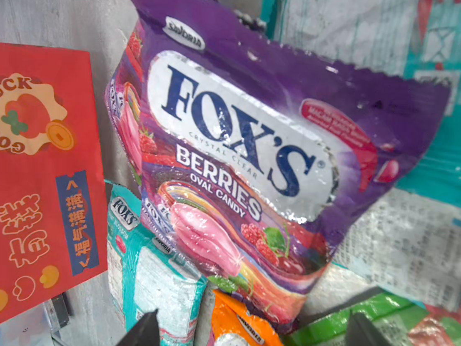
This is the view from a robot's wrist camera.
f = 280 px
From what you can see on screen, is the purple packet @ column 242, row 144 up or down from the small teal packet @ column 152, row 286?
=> up
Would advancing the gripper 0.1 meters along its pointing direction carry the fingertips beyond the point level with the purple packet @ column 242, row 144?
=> yes
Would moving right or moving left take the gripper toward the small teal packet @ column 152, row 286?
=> left
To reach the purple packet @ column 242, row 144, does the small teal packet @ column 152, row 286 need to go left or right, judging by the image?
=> right
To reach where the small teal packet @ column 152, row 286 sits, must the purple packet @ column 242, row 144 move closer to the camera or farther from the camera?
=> farther
